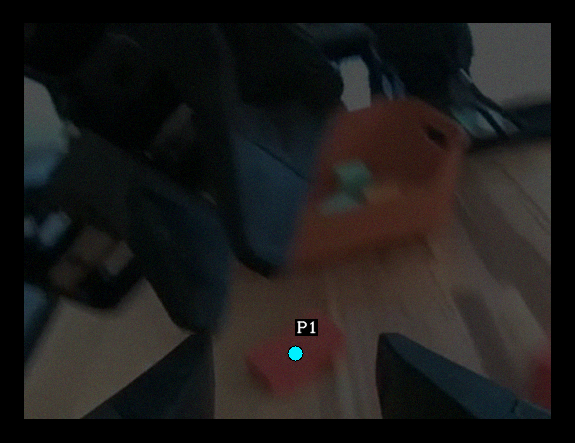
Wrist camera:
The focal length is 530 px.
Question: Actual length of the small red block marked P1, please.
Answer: About 6.4 cm

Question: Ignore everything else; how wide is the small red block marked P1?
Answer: About 3.7 cm

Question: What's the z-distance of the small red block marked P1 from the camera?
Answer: About 33.4 cm

